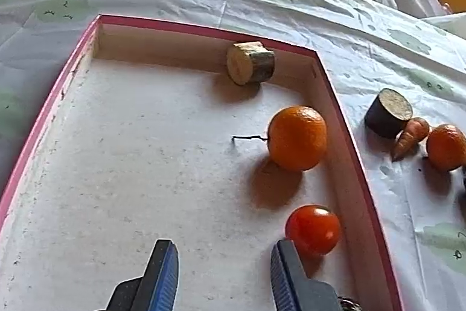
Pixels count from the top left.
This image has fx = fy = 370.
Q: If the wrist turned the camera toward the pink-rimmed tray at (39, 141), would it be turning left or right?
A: Left
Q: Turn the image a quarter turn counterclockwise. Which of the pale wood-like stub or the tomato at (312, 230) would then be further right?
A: The tomato
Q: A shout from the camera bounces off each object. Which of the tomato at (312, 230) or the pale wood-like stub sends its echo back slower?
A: The pale wood-like stub
